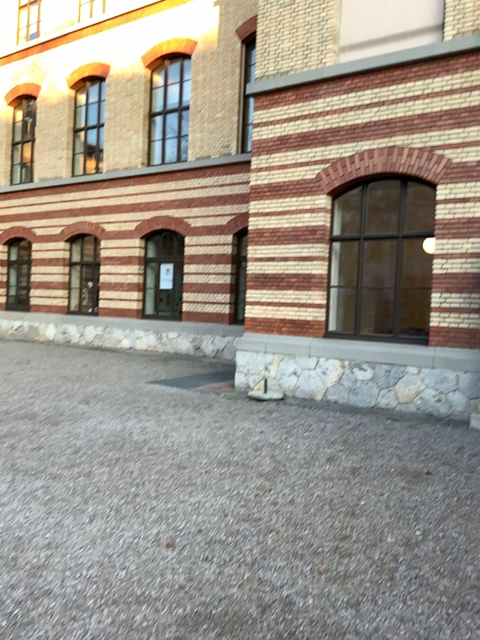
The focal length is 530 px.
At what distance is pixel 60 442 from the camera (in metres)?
4.89

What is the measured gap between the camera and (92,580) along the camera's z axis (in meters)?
2.98

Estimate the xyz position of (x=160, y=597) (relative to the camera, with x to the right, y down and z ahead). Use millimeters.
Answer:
(-422, 1518, 2832)

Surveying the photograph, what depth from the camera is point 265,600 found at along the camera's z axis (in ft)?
9.33

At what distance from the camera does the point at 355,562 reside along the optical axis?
3.24 m

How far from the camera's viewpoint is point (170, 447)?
497 centimetres

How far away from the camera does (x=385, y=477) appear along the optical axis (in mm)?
4516

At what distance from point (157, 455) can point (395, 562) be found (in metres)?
2.32

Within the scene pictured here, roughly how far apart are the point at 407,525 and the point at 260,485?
1.19m

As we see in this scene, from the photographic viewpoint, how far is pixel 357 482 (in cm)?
443

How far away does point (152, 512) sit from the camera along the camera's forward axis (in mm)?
3828

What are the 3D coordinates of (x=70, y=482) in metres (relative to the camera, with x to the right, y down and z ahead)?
(-1.34, 1.35, 4.21)

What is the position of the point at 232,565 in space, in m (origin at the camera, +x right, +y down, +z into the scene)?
(-0.04, 1.51, 3.17)

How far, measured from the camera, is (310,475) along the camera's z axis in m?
4.56
